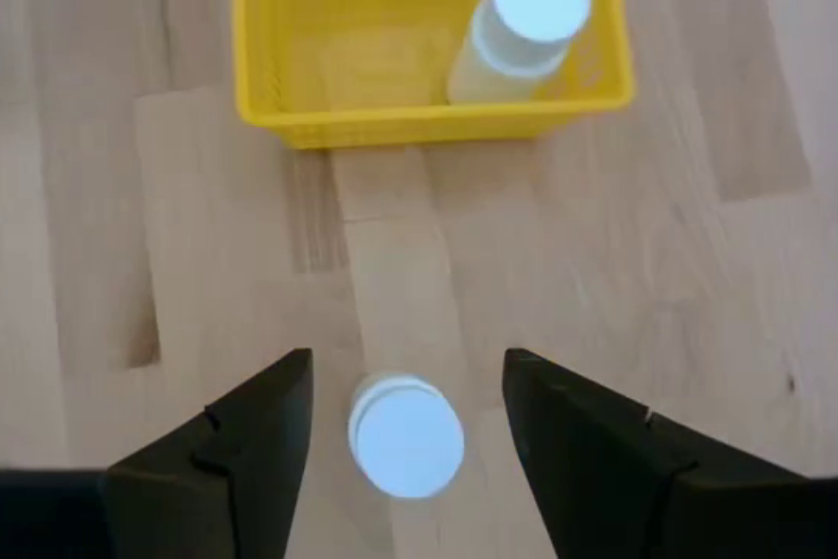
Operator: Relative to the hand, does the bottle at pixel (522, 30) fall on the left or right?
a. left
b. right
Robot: b
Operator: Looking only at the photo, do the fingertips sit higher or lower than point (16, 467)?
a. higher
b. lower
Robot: a
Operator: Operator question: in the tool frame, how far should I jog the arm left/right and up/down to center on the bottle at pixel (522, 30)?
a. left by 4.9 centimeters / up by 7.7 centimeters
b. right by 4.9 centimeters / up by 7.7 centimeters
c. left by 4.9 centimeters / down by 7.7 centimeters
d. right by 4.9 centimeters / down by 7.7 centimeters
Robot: b
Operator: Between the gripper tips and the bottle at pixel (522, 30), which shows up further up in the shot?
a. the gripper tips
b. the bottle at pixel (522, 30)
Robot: b
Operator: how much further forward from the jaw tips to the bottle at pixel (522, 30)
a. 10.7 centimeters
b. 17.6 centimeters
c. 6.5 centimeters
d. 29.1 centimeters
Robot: a
